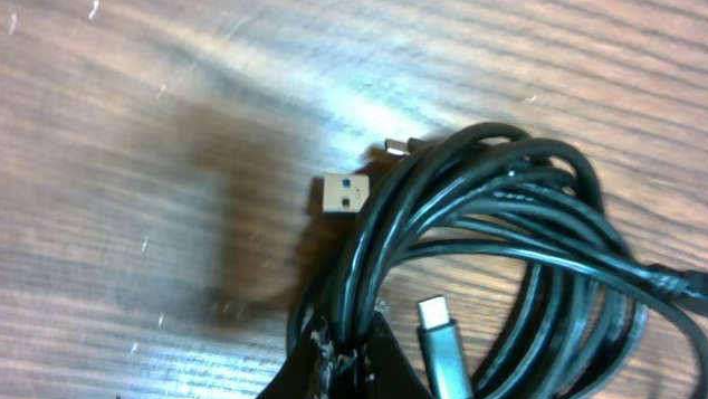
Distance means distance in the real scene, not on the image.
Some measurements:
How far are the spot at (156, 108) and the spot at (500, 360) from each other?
Approx. 5.4 in.
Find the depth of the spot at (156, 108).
Approx. 4.1 in.
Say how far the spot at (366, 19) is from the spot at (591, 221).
Approx. 3.9 in.
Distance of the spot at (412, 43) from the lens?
Approx. 4.6 in.
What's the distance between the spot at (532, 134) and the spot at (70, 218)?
Approx. 5.8 in.
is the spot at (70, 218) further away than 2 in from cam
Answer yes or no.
Yes.
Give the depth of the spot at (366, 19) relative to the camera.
Approx. 4.5 in.
